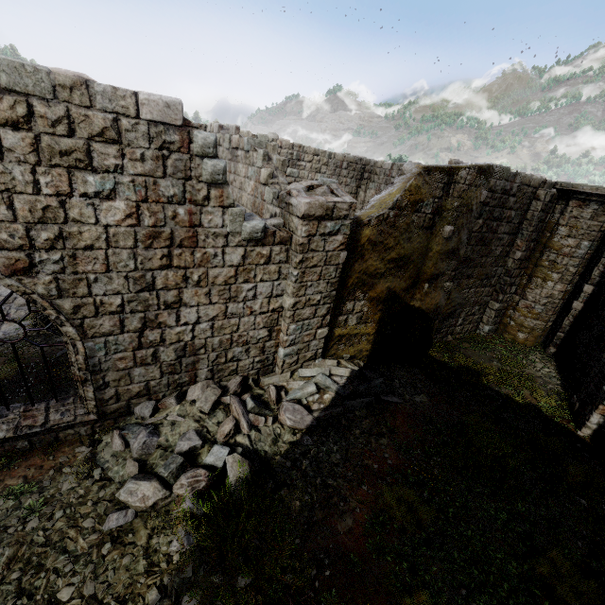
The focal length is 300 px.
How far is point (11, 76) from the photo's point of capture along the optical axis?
379 centimetres

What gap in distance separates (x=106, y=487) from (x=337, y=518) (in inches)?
163

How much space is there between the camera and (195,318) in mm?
6383

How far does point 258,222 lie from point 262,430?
4.44 metres

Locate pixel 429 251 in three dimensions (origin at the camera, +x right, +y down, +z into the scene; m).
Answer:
(3.79, -1.51, 9.02)

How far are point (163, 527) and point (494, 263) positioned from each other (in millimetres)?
12612

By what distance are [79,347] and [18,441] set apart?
90.0 inches

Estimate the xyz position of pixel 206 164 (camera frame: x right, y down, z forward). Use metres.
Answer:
(-1.63, -2.34, 5.14)

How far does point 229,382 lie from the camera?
24.5 ft

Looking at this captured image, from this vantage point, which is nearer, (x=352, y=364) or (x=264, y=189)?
(x=264, y=189)

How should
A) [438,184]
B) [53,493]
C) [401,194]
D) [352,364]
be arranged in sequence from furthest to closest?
1. [352,364]
2. [438,184]
3. [401,194]
4. [53,493]

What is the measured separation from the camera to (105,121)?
439cm

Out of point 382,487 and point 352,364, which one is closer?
point 382,487

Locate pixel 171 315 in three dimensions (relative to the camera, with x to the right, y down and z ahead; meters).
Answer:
(-2.65, 0.26, 6.12)

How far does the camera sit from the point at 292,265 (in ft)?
22.2

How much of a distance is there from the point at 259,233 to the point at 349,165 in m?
13.7

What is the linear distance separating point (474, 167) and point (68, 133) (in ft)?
30.6

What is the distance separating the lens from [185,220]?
546 centimetres

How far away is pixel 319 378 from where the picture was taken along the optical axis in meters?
7.90

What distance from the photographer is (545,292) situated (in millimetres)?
11531

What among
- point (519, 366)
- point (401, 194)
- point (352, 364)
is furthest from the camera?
point (519, 366)

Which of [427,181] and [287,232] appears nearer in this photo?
[287,232]

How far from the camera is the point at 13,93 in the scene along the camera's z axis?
12.7 feet
